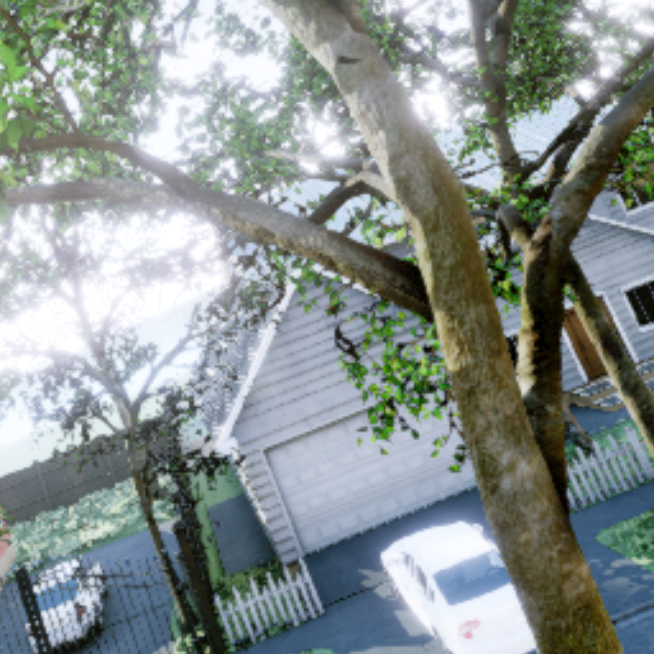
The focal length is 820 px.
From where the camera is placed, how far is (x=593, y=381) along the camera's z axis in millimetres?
27314

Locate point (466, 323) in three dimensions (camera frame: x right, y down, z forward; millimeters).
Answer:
(800, -81, 5504)

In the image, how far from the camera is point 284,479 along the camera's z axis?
20.5 m

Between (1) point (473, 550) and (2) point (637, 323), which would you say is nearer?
(1) point (473, 550)

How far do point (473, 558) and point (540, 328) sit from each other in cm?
1032

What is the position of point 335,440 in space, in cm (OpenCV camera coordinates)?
(-1, 246, 2077)

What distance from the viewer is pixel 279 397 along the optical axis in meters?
20.4

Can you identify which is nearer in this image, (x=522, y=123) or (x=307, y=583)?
(x=307, y=583)

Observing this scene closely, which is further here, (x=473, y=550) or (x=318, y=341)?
(x=318, y=341)

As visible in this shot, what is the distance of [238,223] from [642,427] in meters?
12.7

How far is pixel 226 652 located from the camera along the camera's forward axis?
18.2 meters

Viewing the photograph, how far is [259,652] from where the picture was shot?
58.8 ft

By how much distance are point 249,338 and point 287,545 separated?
17.9 feet

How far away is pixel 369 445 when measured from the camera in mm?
20925

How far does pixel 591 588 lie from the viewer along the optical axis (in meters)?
5.67

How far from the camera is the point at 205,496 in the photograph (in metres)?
31.9

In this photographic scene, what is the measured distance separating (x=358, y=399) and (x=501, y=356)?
50.1 ft

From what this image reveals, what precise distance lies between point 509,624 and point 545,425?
31.4 ft

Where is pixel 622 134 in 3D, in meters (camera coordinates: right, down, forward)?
(1.98, -1.40, 6.12)

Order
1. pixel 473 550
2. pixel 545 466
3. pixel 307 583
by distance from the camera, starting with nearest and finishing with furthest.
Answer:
pixel 545 466 < pixel 473 550 < pixel 307 583

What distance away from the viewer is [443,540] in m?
16.2

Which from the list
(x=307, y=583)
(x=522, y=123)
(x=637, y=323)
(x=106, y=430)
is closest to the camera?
(x=307, y=583)

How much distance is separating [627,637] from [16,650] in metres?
14.9
